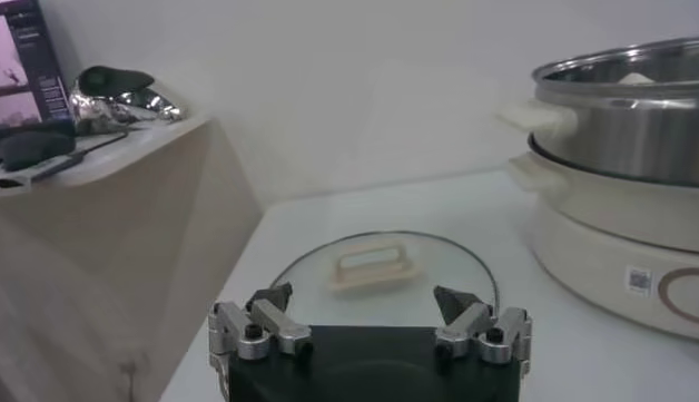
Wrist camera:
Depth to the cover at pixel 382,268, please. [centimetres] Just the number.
41.5
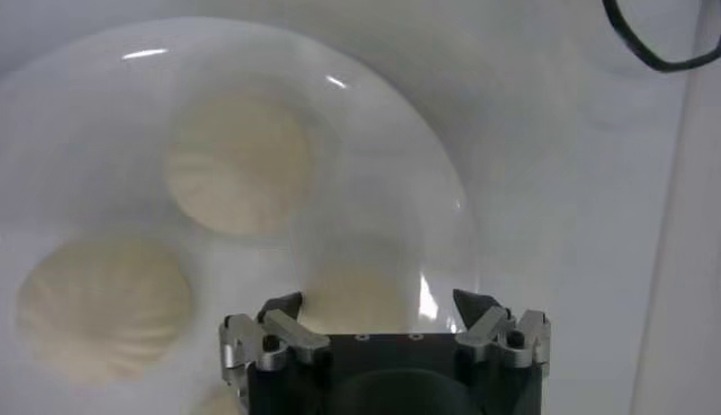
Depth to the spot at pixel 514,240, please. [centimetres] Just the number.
29.6
